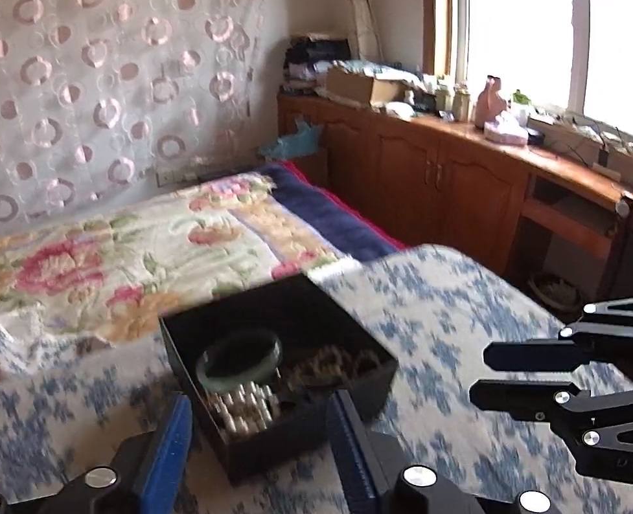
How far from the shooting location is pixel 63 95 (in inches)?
59.08

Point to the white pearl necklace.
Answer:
(243, 411)

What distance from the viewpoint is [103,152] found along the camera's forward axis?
174.9 cm

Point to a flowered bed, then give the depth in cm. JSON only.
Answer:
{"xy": [79, 276], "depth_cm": 90.9}

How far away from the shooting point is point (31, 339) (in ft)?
2.167

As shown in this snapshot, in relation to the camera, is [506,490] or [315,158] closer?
[506,490]

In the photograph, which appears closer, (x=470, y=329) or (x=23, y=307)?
(x=470, y=329)

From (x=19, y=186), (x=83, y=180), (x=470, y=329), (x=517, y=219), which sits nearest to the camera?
(x=470, y=329)

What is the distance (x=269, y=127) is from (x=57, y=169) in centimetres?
119.5

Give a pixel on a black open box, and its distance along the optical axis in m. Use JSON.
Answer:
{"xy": [307, 438], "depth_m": 0.235}

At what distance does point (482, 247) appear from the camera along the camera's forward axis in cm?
141.4

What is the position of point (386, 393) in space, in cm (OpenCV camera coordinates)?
(5.1, 9.4, 26.6)

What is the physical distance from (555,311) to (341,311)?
1424 mm

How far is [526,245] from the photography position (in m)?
1.375

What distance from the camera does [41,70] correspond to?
4.520 ft

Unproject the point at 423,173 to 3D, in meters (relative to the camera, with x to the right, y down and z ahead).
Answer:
(0.435, -0.341, 1.550)

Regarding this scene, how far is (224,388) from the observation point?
0.868ft

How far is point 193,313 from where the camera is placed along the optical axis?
0.291 meters

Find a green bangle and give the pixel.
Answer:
(239,357)

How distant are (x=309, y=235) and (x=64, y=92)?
1408 mm

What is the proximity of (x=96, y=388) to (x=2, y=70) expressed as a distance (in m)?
1.848
